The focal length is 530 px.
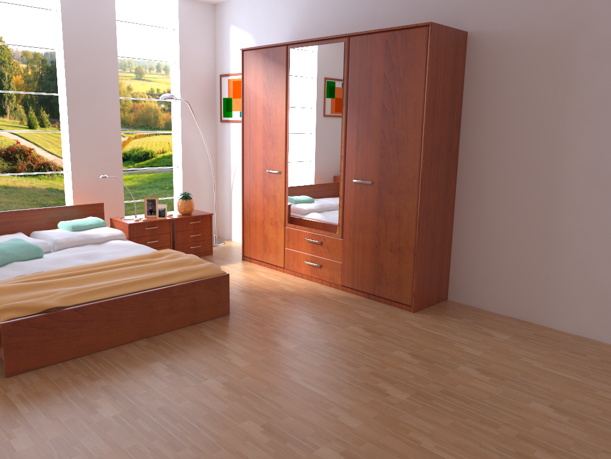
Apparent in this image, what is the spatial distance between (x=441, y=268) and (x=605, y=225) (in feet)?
3.77

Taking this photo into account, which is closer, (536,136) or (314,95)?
(536,136)

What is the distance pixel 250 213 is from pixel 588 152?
2.89 meters

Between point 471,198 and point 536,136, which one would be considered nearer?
point 536,136

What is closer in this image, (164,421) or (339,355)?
(164,421)

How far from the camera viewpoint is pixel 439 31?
352 centimetres

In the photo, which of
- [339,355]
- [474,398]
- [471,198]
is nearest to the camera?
[474,398]

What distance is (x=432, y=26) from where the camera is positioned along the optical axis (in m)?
3.46

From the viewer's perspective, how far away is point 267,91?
15.3ft

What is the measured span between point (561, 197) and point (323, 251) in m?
1.85

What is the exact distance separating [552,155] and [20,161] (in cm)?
602

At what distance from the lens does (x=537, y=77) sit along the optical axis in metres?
3.46

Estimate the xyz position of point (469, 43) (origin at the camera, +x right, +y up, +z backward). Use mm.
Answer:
(1169, 1322, -3763)

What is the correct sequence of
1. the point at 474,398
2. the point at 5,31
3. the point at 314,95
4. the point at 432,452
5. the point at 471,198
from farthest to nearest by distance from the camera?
the point at 5,31 → the point at 314,95 → the point at 471,198 → the point at 474,398 → the point at 432,452

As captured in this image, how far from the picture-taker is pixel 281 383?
274cm

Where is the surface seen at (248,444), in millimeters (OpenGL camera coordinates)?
(-238, -898, -2209)

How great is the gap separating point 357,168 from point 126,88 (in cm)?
440

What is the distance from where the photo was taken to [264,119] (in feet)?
15.5

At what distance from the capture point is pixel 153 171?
7480 mm

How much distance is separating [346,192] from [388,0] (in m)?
1.57

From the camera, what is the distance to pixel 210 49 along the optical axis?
5.83 m

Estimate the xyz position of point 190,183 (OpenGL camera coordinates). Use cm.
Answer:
(-129, 51, -591)

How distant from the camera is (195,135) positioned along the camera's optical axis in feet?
19.2
